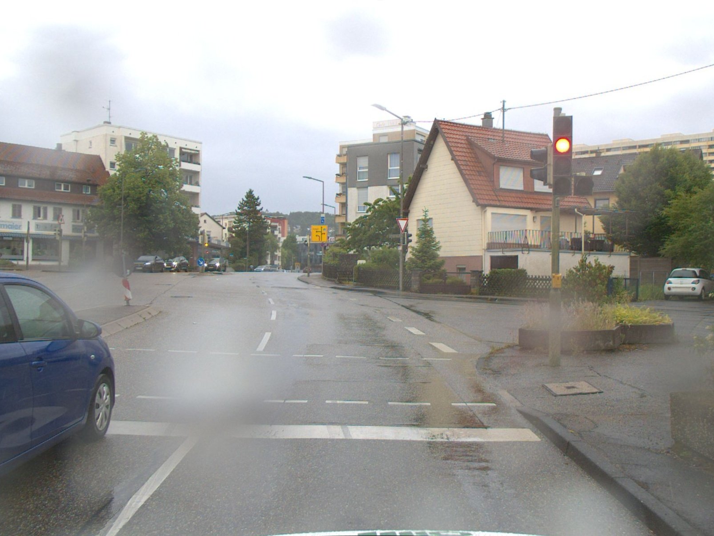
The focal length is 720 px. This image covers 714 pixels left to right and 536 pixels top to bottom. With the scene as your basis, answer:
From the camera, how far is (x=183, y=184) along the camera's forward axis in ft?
263

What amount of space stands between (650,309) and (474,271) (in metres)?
21.0

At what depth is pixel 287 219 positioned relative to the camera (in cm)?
6688

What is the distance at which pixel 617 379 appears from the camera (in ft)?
28.6

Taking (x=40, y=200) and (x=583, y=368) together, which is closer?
(x=583, y=368)

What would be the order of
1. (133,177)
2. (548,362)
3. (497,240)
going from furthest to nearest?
(133,177)
(497,240)
(548,362)

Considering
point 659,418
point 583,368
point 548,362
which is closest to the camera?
point 659,418

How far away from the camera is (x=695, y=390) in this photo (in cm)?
544

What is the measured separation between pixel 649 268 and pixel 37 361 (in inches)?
1794

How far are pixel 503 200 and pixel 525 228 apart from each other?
206 centimetres

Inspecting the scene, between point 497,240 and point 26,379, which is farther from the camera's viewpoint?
point 497,240

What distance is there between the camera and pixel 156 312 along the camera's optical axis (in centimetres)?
1897

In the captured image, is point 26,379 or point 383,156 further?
point 383,156

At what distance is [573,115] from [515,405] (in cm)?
428

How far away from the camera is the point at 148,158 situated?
77533 millimetres

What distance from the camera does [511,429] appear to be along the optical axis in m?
6.66

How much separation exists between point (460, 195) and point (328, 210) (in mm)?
29134

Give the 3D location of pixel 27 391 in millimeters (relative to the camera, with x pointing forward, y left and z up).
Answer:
(4711, 2124, -761)

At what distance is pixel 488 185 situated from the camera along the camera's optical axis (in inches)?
1507

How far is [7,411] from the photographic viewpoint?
435 cm

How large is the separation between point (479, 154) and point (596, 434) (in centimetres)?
3491

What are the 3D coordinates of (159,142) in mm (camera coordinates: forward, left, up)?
(77866, 21156, 12870)

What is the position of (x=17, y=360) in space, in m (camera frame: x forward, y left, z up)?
(4.62, 2.14, -0.56)
